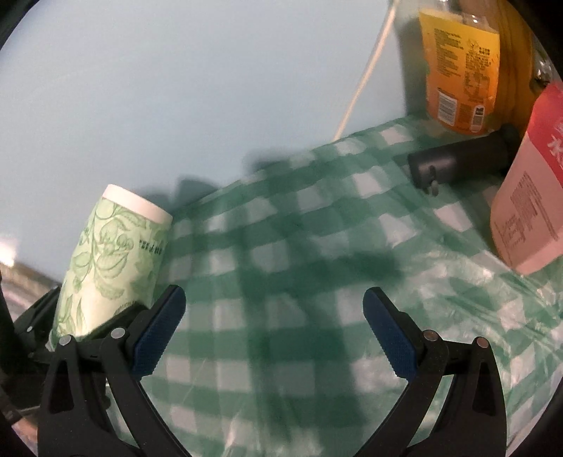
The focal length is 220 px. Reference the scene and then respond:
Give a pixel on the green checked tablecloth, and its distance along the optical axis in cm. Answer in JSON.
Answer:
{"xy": [299, 267], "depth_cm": 18.2}

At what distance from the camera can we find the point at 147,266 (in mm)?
120

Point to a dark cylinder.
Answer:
(461, 158)

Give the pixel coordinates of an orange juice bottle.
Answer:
(461, 67)

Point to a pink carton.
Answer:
(528, 204)

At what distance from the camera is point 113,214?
105 millimetres

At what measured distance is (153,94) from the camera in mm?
156

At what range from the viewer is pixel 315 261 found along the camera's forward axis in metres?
0.178

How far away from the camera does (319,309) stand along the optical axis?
15.8 centimetres

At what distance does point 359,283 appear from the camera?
0.153m

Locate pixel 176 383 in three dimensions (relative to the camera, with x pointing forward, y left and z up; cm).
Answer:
(17.0, 10.3, -16.4)

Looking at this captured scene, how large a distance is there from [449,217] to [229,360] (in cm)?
22.7

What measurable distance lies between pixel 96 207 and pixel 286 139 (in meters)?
0.201

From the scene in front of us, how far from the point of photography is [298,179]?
228mm

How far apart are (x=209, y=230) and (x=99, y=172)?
177 millimetres

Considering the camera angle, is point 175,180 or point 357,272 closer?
point 357,272

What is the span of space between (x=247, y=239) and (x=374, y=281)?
0.128 m

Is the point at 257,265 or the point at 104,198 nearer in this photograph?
the point at 104,198

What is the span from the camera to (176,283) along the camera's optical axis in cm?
23.1

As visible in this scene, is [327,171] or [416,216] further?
[327,171]

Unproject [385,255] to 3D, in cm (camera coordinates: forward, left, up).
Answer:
(15.3, -8.7, -2.1)
